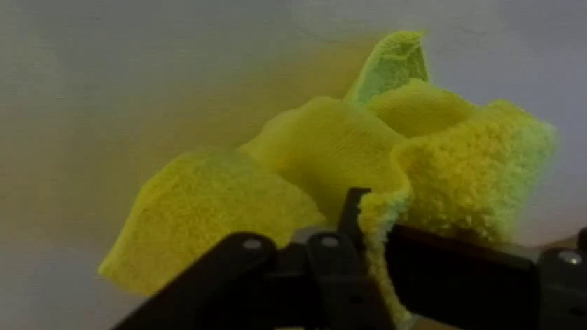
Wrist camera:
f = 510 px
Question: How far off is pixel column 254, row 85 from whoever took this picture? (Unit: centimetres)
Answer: 30 cm.

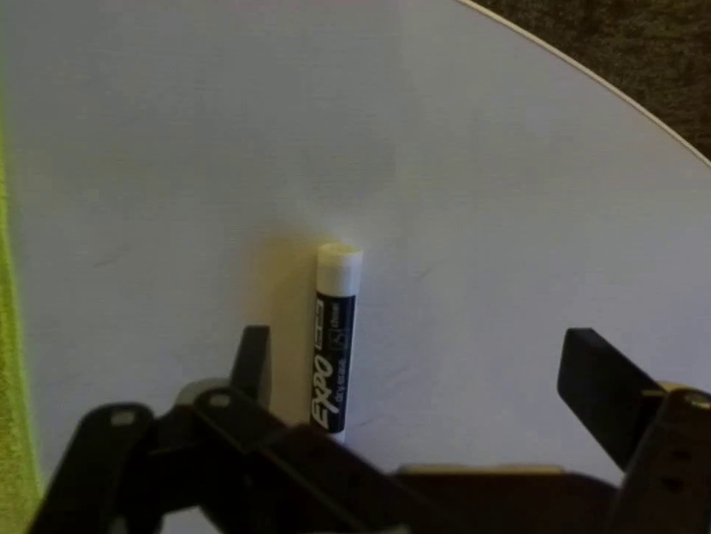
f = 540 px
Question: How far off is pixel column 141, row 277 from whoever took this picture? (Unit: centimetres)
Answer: 22 cm.

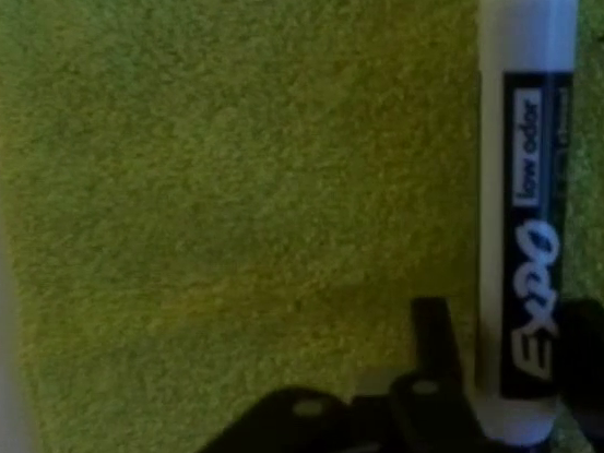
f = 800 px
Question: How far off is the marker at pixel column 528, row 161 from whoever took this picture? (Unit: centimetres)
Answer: 15 cm.

